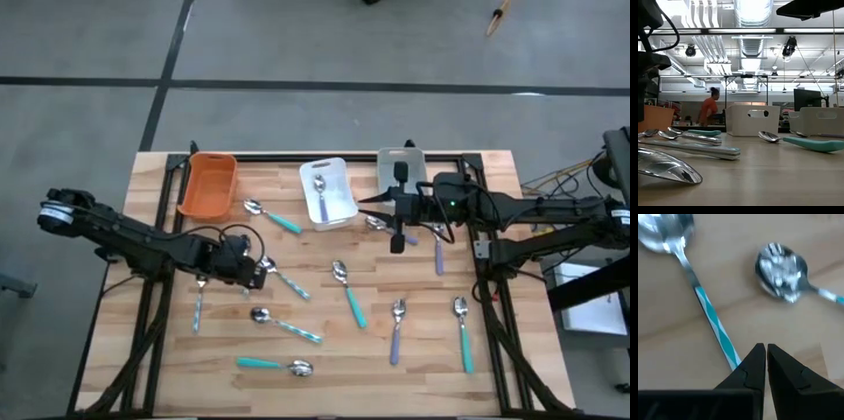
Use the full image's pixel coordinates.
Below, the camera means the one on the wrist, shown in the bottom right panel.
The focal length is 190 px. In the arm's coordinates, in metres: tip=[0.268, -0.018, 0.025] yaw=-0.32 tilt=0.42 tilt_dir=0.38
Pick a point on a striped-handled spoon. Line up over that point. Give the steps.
Striped-handled spoon: at (699, 294)
Going straight down, the gripper lands at: (749, 340)
Error right in the picture ≈ -0.037 m
Error up in the picture ≈ 0.034 m
Picture right, in the arm's axes = (cos(yaw), sin(yaw)) = (cos(-0.32), sin(-0.32)) = (0.949, -0.315)
Picture up, in the arm's axes = (-sin(yaw), cos(yaw)) = (0.315, 0.949)
Move = error right × picture right + error up × picture up = -0.037 × (0.949, -0.315) + 0.034 × (0.315, 0.949) = (-0.024, 0.044) m
Goal = tip + move = (0.268, -0.018) + (-0.024, 0.044) = (0.244, 0.026) m
Distance to move = √((-0.024)² + 0.044²) = 0.050 m
Lined up before the move (within 0.02 m)? 0.050 ≥ 0.02, so no
